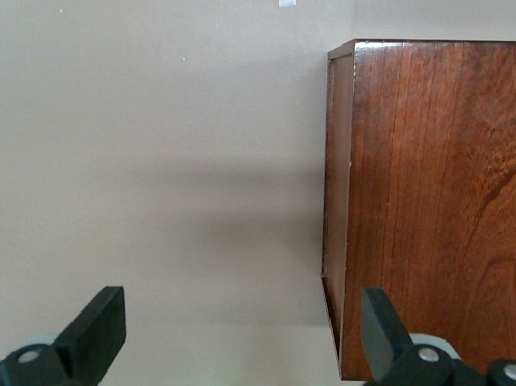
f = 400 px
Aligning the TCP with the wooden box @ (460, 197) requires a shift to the right.
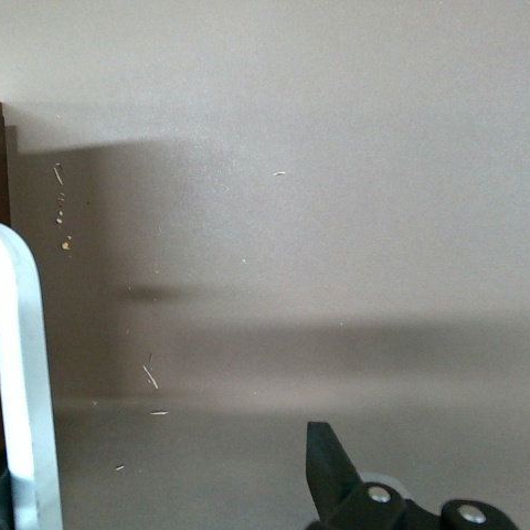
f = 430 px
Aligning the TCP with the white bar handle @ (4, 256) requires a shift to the left.
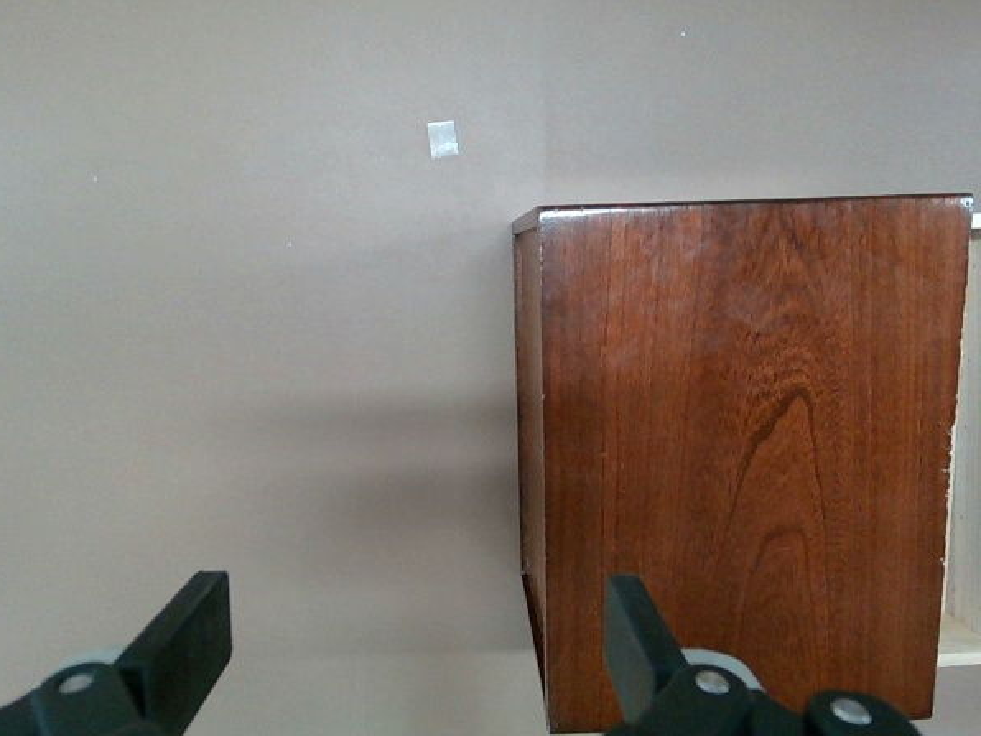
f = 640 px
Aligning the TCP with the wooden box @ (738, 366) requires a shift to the right.
